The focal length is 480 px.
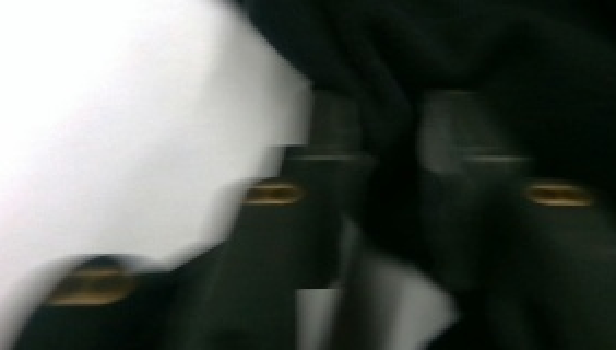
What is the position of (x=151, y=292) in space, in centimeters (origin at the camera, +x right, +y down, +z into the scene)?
(-2.0, 1.5, 6.3)

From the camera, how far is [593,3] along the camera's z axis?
13.2 cm

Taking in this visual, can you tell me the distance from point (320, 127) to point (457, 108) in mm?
28

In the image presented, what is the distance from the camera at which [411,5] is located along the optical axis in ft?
0.408

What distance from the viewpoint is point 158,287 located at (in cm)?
6.4

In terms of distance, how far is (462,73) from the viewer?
117mm

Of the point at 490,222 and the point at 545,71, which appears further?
the point at 545,71

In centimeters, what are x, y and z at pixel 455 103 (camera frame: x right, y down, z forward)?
(3.0, -1.5, 9.4)

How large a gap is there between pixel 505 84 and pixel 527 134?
15 mm

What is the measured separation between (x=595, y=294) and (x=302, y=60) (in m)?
0.088

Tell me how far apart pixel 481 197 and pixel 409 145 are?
3.0 centimetres

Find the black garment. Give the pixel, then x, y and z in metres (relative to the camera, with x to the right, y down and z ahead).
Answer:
(549,20), at (0.069, -0.044, 0.127)

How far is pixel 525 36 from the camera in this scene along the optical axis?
0.123 m

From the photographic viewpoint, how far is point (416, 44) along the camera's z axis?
0.116 m

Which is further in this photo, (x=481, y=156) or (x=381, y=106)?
(x=381, y=106)

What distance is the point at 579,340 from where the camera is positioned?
0.173 ft

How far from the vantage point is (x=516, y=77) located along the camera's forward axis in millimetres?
123

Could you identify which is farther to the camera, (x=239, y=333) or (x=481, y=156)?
(x=481, y=156)
